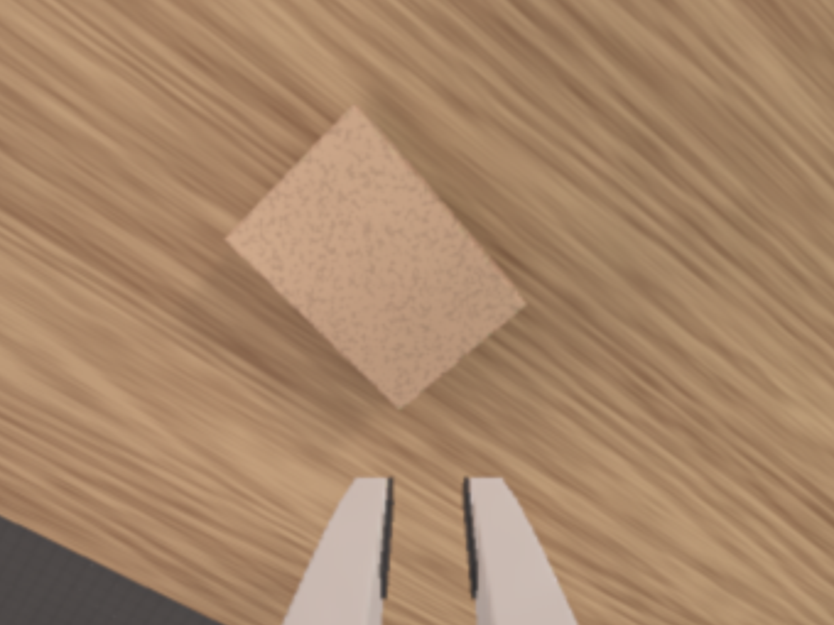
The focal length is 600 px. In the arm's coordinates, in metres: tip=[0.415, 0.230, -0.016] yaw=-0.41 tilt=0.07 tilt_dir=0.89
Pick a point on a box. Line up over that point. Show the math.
Box: at (376, 261)
Where the gripper would land: (424, 384)
Gap right in the picture ≈ -0.012 m
Gap up in the picture ≈ 0.045 m
Picture right, in the arm's axes = (cos(yaw), sin(yaw)) = (cos(-0.41), sin(-0.41)) = (0.917, -0.399)
Picture up, in the arm's axes = (-sin(yaw), cos(yaw)) = (0.399, 0.917)
Move = gap right × picture right + gap up × picture up = -0.012 × (0.917, -0.399) + 0.045 × (0.399, 0.917) = (0.007, 0.046) m
Goal = tip + move = (0.415, 0.230) + (0.007, 0.046) = (0.422, 0.276) m
Length of the move = √(0.007² + 0.046²) = 0.047 m
Lined up before moving (within 0.02 m)? 0.047 ≥ 0.02, so no
